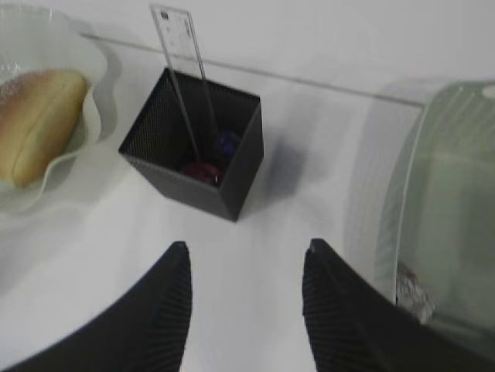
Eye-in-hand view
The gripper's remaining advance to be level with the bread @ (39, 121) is 21 cm.
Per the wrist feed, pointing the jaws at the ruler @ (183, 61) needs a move up.
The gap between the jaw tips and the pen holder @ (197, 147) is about 23 cm.
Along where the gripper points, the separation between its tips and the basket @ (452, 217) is 17 cm.
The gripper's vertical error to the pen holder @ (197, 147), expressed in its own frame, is 5 cm down.
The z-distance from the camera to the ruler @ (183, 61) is 26 cm.
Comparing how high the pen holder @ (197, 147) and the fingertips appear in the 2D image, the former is higher.
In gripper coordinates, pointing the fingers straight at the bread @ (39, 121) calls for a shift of 17 cm left and 2 cm down.
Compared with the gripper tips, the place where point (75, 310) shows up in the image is lower.
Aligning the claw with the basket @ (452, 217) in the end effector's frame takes 18 cm right and 10 cm down.
